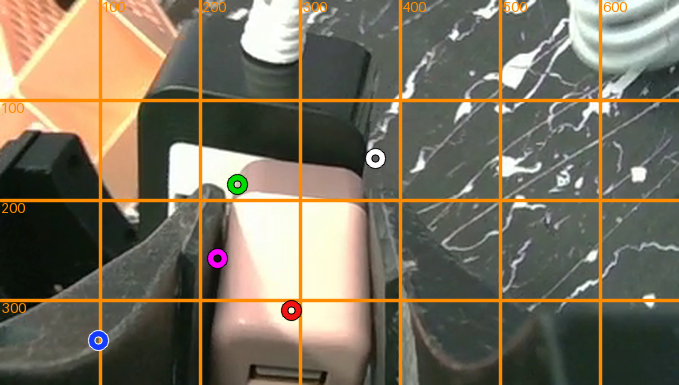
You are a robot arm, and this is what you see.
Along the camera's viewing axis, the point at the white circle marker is 36.9 cm out.
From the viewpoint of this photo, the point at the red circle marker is 11.9 cm away.
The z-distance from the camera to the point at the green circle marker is 14.0 cm.
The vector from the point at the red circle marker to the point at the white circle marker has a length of 25.4 cm.
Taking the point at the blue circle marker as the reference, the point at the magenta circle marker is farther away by 5.9 cm.
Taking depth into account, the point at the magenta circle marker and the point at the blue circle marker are 5.9 cm apart.
